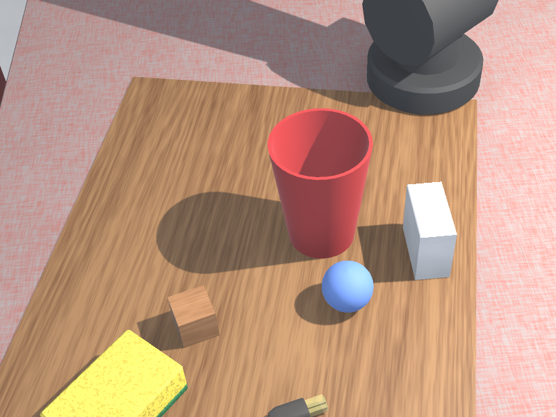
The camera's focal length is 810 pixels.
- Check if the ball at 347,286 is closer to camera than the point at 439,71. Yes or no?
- Yes
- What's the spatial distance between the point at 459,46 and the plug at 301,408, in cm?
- Approximately 42.2 cm
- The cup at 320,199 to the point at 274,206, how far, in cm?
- Approximately 12.2 cm
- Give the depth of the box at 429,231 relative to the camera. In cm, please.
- Approximately 65.6 cm
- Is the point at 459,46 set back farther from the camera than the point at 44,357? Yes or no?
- Yes
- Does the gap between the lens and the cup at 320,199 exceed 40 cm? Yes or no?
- Yes
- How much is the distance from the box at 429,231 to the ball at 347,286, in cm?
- Approximately 8.1 cm
